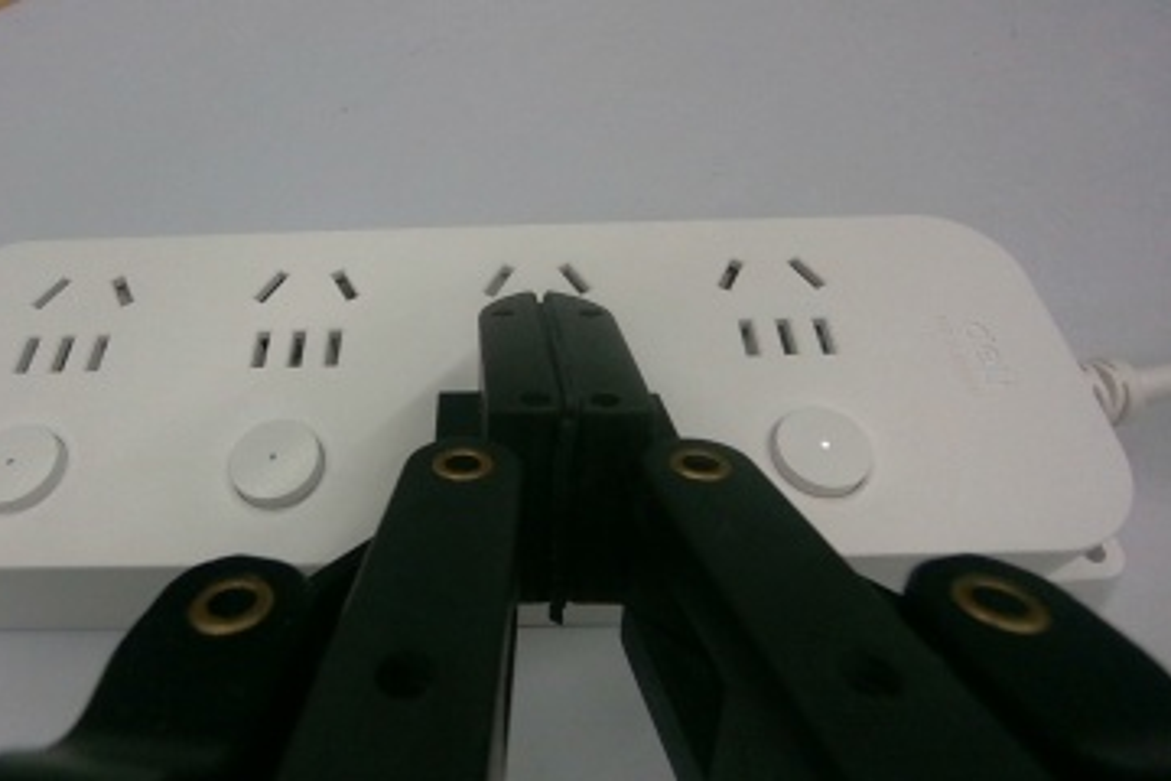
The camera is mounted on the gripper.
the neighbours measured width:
1.4 centimetres
